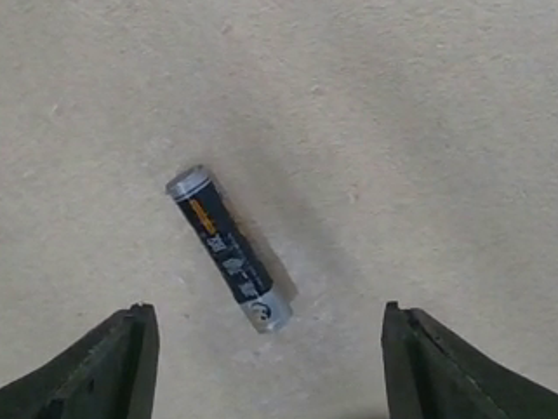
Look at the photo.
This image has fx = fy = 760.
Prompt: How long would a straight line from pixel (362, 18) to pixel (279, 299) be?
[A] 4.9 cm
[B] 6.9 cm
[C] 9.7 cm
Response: [B]

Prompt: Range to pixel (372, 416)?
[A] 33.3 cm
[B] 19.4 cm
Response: [B]

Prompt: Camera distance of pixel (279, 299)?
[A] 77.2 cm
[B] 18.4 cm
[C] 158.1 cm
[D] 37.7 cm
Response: [B]

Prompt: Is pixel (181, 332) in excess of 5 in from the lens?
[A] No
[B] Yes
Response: [B]

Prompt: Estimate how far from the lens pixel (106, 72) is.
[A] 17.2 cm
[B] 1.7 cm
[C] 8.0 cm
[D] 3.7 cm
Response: [A]

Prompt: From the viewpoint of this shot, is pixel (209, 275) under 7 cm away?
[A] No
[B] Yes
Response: [A]

